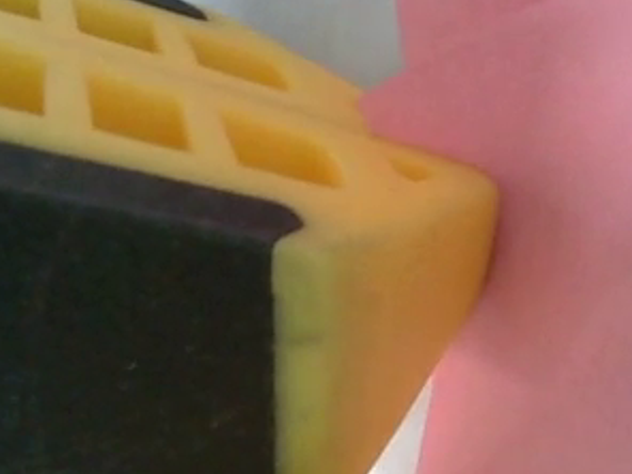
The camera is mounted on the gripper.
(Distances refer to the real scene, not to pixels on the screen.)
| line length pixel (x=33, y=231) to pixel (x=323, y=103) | 4 centimeters. |
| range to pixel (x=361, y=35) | 11 centimeters. |
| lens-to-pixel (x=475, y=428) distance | 10 centimeters. |
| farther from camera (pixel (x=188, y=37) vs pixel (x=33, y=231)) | Pixel (x=188, y=37). |
